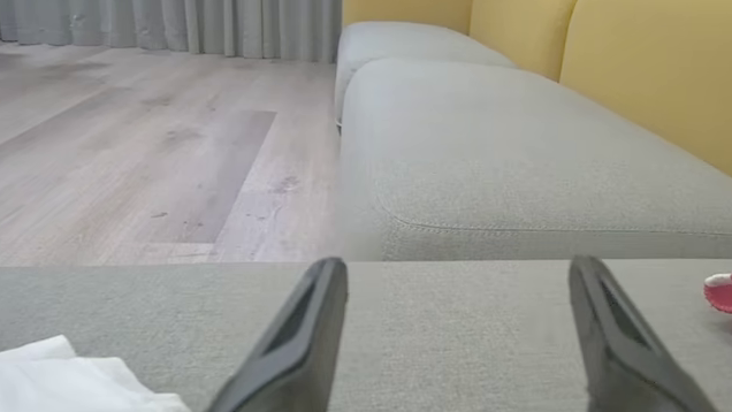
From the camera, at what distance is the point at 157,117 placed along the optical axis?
216.9 centimetres

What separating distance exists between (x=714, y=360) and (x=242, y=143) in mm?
1777

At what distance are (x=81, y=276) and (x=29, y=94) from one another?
2356 mm

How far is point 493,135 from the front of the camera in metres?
0.80

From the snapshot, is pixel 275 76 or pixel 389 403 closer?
pixel 389 403

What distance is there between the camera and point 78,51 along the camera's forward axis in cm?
335.3

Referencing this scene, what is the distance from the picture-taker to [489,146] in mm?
743

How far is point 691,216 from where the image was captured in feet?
1.99

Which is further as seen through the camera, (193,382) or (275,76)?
(275,76)

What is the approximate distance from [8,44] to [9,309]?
144.43 inches

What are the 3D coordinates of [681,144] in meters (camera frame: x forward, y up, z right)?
(0.951, 0.114, 0.571)

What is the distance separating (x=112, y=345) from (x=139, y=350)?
0.051 ft

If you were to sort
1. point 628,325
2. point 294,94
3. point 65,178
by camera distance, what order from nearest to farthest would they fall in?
point 628,325, point 65,178, point 294,94

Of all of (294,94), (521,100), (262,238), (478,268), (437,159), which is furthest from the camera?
(294,94)

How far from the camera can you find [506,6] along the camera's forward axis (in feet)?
6.91

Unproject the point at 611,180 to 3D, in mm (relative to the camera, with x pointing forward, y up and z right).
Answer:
(656, 33, 300)

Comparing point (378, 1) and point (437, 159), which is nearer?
point (437, 159)

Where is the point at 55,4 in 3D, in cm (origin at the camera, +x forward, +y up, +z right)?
(349.1, 114.4, -174.0)

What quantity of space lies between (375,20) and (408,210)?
91.84 inches

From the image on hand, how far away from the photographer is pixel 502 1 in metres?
2.15

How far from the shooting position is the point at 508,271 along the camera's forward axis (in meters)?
0.40

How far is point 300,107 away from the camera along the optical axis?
2.45 metres

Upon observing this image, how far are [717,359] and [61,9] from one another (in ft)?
12.91
